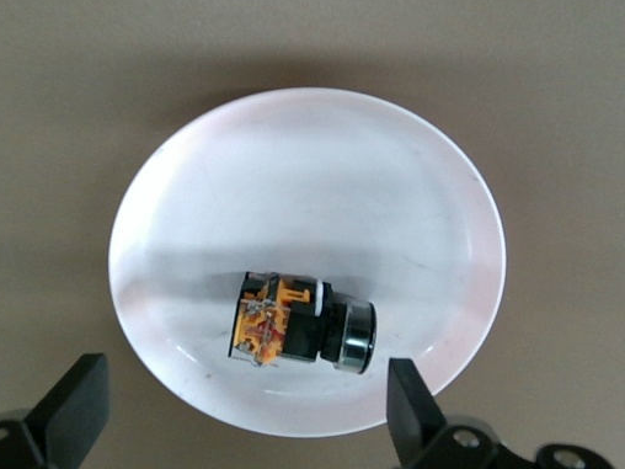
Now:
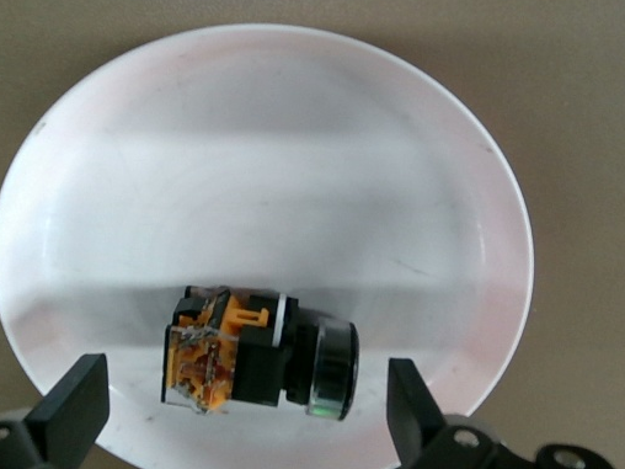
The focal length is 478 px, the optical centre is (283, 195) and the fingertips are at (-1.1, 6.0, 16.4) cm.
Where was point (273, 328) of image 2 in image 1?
[315, 303]
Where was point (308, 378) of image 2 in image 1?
[339, 342]
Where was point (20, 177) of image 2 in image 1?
[137, 189]
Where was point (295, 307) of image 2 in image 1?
[330, 289]
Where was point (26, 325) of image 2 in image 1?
[126, 296]
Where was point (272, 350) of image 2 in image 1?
[315, 319]
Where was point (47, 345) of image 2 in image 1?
[139, 312]
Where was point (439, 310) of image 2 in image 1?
[436, 295]
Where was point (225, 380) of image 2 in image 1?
[277, 341]
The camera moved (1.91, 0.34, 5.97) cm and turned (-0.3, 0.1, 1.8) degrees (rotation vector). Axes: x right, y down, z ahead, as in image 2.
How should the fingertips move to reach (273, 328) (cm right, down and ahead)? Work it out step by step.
Match in image 1: (315, 303)
Lens distortion: small
With the camera's turn undone = (315, 303) rotated by (0.3, -0.1, -1.8) degrees = (317, 299)
Disparity in x = 317 - 273 = 44 px
Pixels from centre = 317 - 283 = 34 px
Depth = (focal length · move right - pixels from centre · move ahead) / disparity = (478 · 1.91 - 34 · 5.97) / 44 = (912.98 - 202.98) / 44 = 710 / 44 = 16.1 cm
Right of the camera = (x - centre x) · depth / focal length = (273 - 283) · 16.1 / 478 = -0.3 cm
Down from the camera = (y - centre y) · depth / focal length = (328 - 195) · 16.1 / 478 = 4.5 cm
From the fingertips = (right, down, depth) - fingertips = (-0.3, 4.5, 16.1) - (-1.1, 6.0, 16.4) = (0.8, -1.5, -0.3) cm
Is that point where the fingertips would close? maybe
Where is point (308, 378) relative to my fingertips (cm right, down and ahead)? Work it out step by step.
Match in image 1: (339, 342)
Lens distortion: small
With the camera's turn undone = (339, 342) rotated by (0.3, -0.1, -1.8) degrees = (343, 337)
Disparity in y = 337 - 378 = -41 px
Pixels from centre = 337 - 195 = 142 px
Depth = (focal length · move down - pixels from centre · move ahead) / disparity = (478 · 0.34 - 142 · 5.97) / (-41) = (162.52 - 847.74) / (-41) = -685.22 / (-41) = 16.7 cm
Right of the camera = (x - centre x) · depth / focal length = (308 - 283) · 16.7 / 478 = 0.9 cm
Down from the camera = (y - centre y) · depth / focal length = (378 - 195) · 16.7 / 478 = 6.4 cm
From the fingertips = (right, down, depth) - fingertips = (0.9, 6.4, 16.7) - (-1.1, 6.0, 16.4) = (2.0, 0.4, 0.3) cm
Is that point where the fingertips would close? yes
